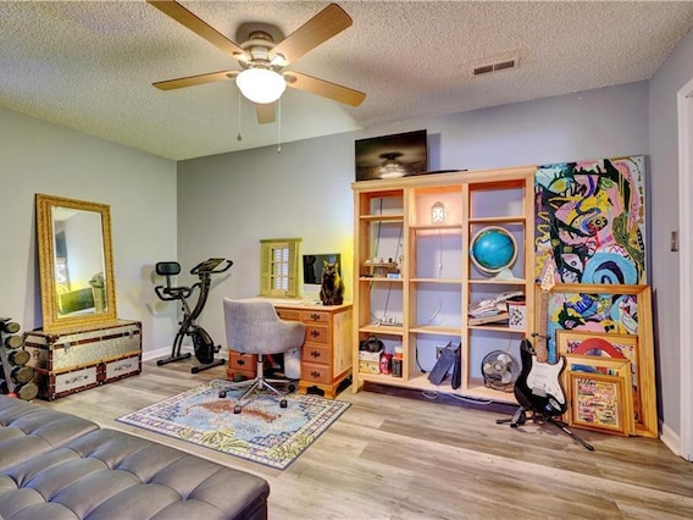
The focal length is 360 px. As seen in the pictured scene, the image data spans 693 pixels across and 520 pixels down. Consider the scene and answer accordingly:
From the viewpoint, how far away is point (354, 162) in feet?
12.5

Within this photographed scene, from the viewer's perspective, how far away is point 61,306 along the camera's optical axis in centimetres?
348

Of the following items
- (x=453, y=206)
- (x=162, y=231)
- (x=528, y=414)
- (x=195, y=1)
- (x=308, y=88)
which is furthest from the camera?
(x=162, y=231)

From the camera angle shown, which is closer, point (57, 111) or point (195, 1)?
point (195, 1)

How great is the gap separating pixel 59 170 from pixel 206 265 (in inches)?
69.1

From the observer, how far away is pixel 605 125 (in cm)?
298

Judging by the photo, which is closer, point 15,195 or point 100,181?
point 15,195

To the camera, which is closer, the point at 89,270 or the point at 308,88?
the point at 308,88

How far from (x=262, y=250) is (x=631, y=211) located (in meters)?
3.54

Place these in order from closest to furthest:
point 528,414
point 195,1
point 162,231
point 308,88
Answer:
point 195,1
point 308,88
point 528,414
point 162,231

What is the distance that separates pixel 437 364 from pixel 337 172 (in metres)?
2.21

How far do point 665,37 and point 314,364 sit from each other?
3.44 m

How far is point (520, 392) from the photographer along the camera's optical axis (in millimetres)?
2699

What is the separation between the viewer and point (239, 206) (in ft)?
14.7

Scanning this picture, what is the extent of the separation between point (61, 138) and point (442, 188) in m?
3.88

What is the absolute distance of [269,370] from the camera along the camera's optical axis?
3.77m

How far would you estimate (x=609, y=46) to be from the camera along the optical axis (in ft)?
7.91

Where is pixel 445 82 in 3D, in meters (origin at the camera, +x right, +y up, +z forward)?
(0.78, 1.40, 2.85)

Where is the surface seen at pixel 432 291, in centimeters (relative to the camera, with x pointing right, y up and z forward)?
(83, -30, 349)

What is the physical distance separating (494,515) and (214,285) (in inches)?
153

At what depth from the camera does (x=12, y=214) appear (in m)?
3.20

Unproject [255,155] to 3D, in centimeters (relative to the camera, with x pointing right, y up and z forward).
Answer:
(-114, 130, 439)

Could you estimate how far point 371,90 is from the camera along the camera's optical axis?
298 cm
